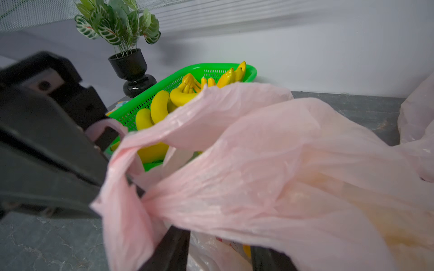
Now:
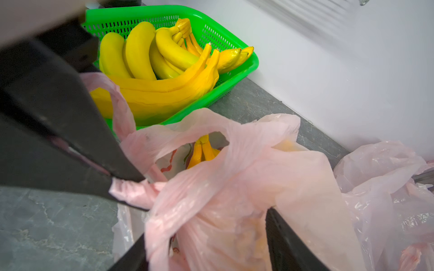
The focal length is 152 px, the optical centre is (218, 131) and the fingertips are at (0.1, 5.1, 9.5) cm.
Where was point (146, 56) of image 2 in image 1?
[165, 112]
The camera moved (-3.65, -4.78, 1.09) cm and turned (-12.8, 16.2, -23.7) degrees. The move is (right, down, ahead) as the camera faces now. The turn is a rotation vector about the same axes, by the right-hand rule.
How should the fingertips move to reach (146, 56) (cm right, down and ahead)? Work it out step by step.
In image 1: (165, 112)
Lens distortion: small, but non-square pixels can throw off triangulation
Depth ~ 25.9 cm
Right of the camera ~ -12.3 cm
Down from the camera ~ -12.0 cm
From the fingertips = (right, down, depth) - fingertips = (-12.3, -12.0, 25.9) - (0.1, 5.1, 9.5) = (-12.4, -17.1, 16.4) cm
Is that point where the fingertips would close? no
